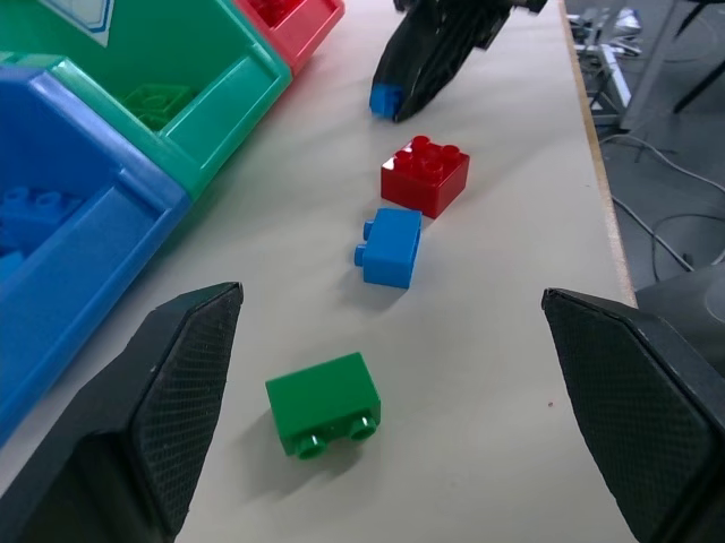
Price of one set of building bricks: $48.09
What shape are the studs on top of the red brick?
The studs are round, like short cylinders.
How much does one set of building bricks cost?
$48.09
How far from the camera would you say the green block at 324,404 is? Tell me briefly.
Around 5.3 in.
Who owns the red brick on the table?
Can't tell from the photo
How far does the camera sit from the spot at 350,191? Answer in a sentence.
The depth is 9.1 in.
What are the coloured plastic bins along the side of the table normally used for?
Storing and sorting small items
